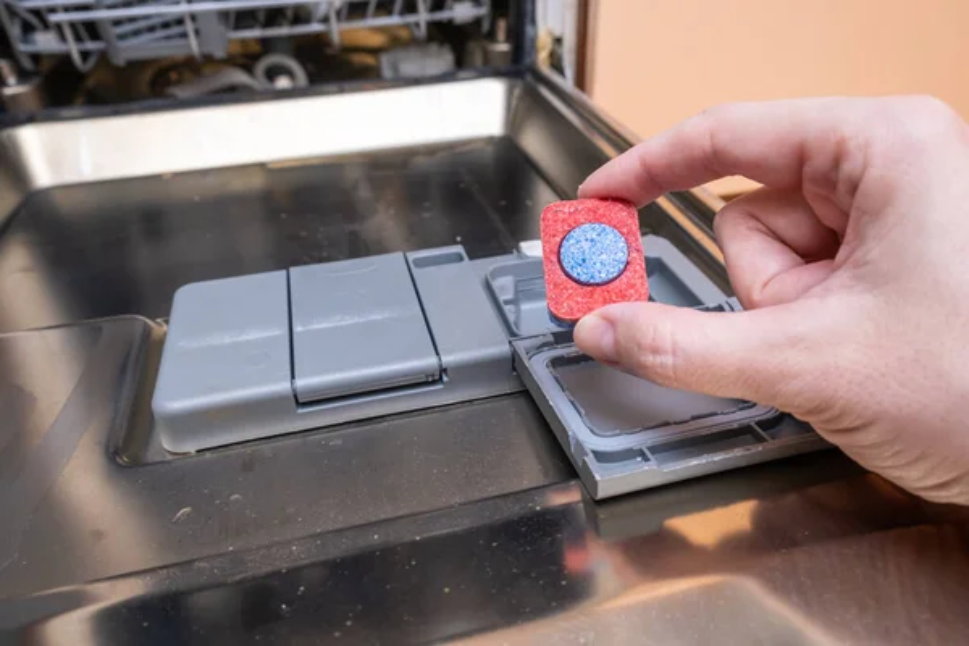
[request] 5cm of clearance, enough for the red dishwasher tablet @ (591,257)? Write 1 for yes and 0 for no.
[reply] 1
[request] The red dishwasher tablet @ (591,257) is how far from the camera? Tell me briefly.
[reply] The red dishwasher tablet @ (591,257) appears at a camera distance of 32.1cm.
